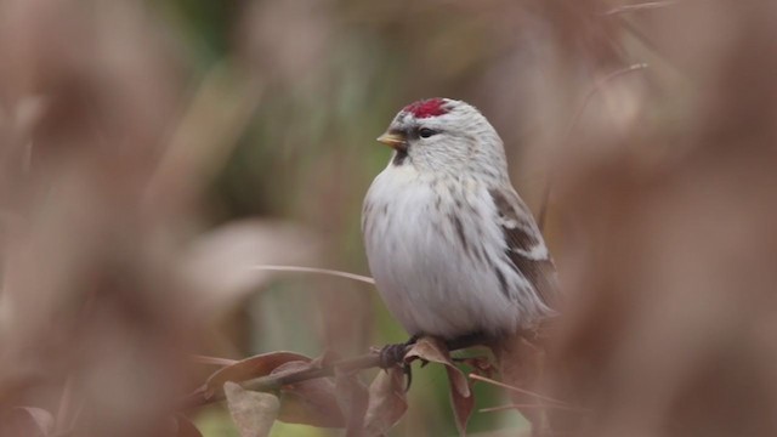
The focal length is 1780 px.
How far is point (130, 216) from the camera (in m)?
0.276
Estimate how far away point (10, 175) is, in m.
0.286
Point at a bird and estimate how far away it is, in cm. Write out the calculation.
Position in the image: (454, 228)
Edge pixels: (413, 102), (488, 335)
Span in the image = sqrt((488 - 413)**2 + (335 - 102)**2) = 245 px
Real span ~ 7.6 cm
Depth = focal length * real span / span in the image = 1780 * 7.6 / 245 = 55.2 cm
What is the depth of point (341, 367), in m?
0.382
